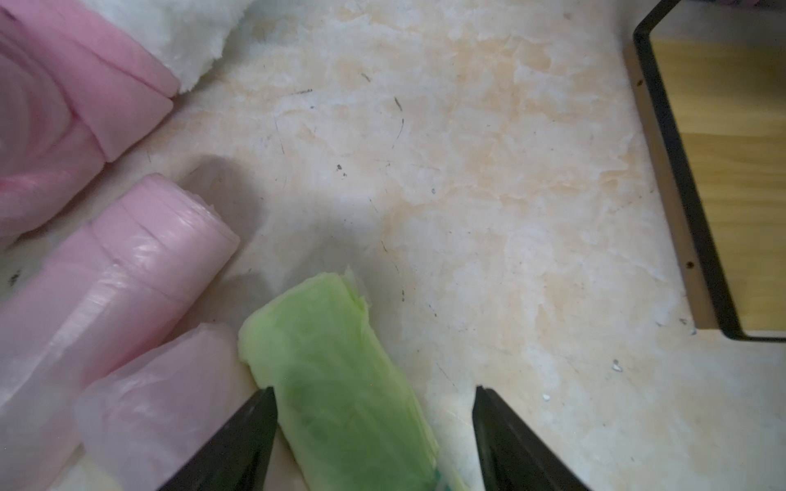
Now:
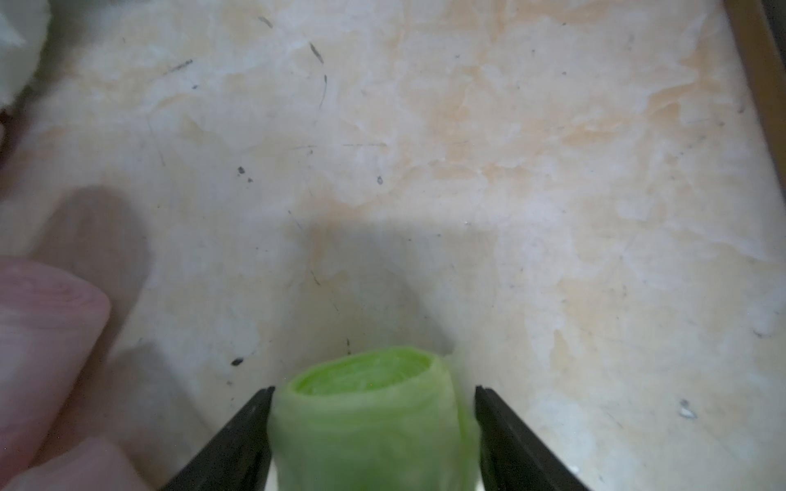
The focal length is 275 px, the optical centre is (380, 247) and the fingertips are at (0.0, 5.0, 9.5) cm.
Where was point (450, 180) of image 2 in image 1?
[479, 199]
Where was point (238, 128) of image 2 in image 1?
[340, 140]
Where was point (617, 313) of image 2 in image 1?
[578, 299]
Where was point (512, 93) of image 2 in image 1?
[520, 154]
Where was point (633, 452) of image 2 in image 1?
[584, 389]
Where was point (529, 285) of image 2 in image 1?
[525, 273]
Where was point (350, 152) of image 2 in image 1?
[415, 170]
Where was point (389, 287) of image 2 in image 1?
[434, 260]
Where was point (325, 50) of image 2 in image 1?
[404, 103]
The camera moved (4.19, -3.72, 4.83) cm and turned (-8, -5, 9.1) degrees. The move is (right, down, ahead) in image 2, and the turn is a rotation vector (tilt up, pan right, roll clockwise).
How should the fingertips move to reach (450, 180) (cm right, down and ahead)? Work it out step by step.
In image 1: (479, 199)
Lens distortion: small
Corrected for the turn = (479, 199) rotated by (8, 5, -9.1) degrees = (499, 137)
Parallax in x = 499 - 450 = 49 px
Pixels from centre = 499 - 380 = 119 px
Depth = (focal length * move right - pixels from centre * move ahead) / parallax = (275 * 4.19 - 119 * 4.83) / 49 = (1152.25 - 574.77) / 49 = 577.48 / 49 = 11.8 cm
Right of the camera ~ 3.0 cm
Down from the camera ~ -2.7 cm
From the fingertips = (right, down, depth) - fingertips = (3.0, -2.7, 11.8) - (0.0, 5.0, 9.5) = (3.0, -7.7, 2.3) cm
If I closed now, would that point be between the fingertips? no
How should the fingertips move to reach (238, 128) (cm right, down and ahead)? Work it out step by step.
In image 1: (340, 140)
Lens distortion: small
Corrected for the turn = (340, 140) rotated by (8, 5, -9.1) degrees = (342, 101)
Parallax in x = 342 - 238 = 104 px
Pixels from centre = 342 - 380 = -38 px
Depth = (focal length * move right - pixels from centre * move ahead) / parallax = (275 * 4.19 - (-38) * 4.83) / 104 = (1152.25 - (-183.54)) / 104 = 1335.79 / 104 = 12.8 cm
Right of the camera ~ -6.6 cm
Down from the camera ~ -5.2 cm
From the fingertips = (right, down, depth) - fingertips = (-6.6, -5.2, 12.8) - (0.0, 5.0, 9.5) = (-6.6, -10.2, 3.3) cm
If I closed now, would that point be between the fingertips? no
